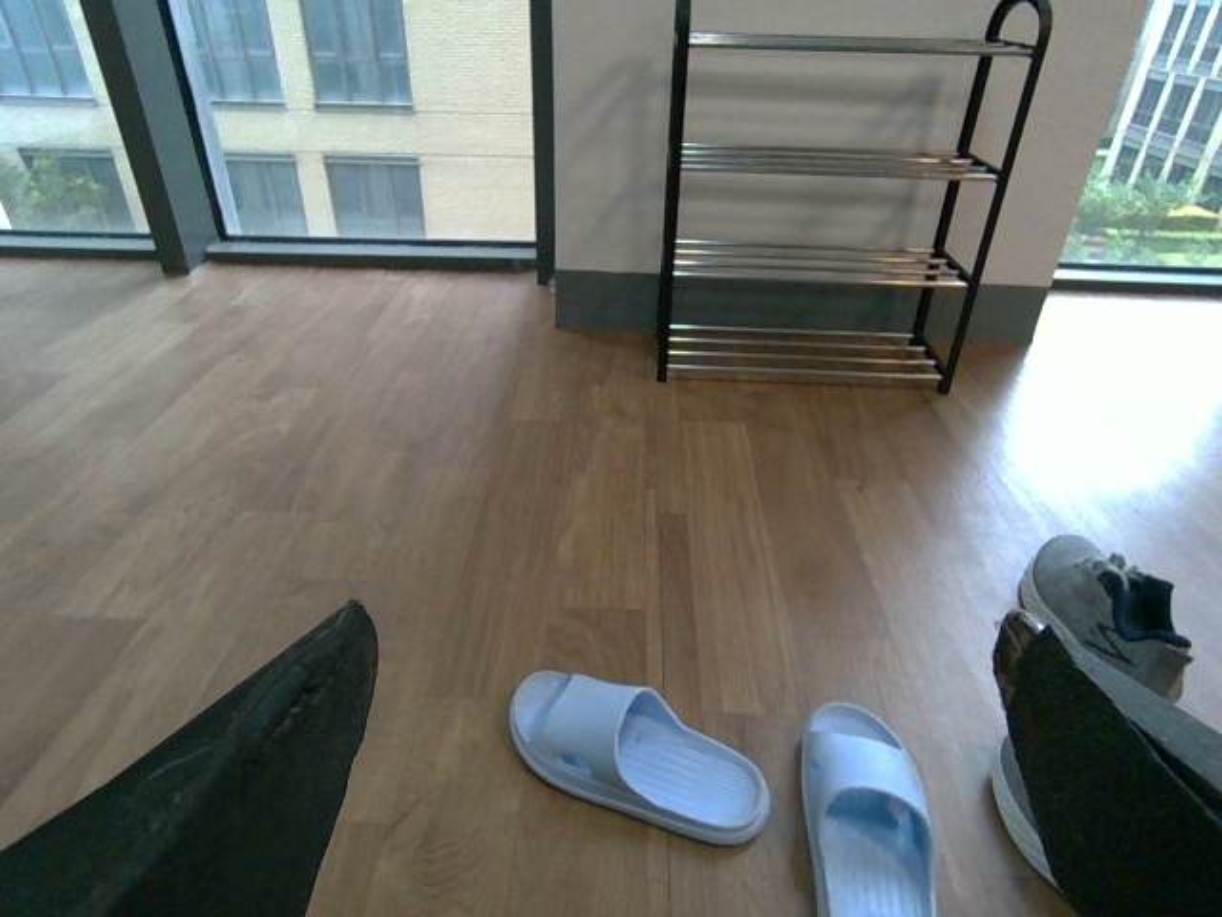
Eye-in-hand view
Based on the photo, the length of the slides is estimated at 23.5 cm.
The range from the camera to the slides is 64.1 cm.
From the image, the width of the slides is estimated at 10.0 cm.
